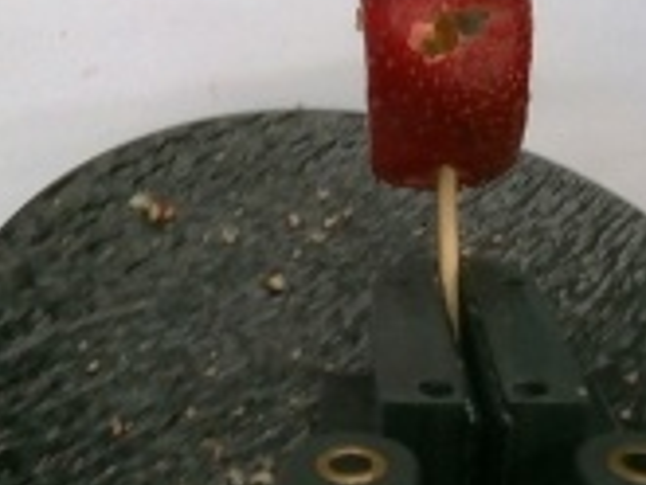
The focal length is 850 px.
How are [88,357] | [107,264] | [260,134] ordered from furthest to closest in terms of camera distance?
[260,134], [107,264], [88,357]

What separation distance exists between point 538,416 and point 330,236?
0.180 m

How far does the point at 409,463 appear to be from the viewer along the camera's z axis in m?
0.071

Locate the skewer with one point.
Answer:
(444, 232)

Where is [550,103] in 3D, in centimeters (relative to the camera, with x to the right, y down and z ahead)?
(9.7, -5.9, 36.2)

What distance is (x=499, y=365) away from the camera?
0.081 metres

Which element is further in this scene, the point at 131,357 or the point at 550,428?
the point at 131,357

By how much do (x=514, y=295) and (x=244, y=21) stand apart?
304mm

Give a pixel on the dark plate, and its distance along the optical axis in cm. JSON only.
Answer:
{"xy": [119, 342], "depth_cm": 20.6}

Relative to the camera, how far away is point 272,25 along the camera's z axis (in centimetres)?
37.8

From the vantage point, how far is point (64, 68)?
1.070 ft

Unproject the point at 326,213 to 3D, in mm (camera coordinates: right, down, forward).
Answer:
(2, -9, 260)

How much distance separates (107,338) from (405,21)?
137mm

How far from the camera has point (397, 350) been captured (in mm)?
87

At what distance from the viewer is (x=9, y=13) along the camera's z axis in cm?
35.2

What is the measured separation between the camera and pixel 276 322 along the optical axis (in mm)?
225

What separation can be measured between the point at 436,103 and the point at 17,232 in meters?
0.153

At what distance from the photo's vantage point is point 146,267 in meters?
0.227
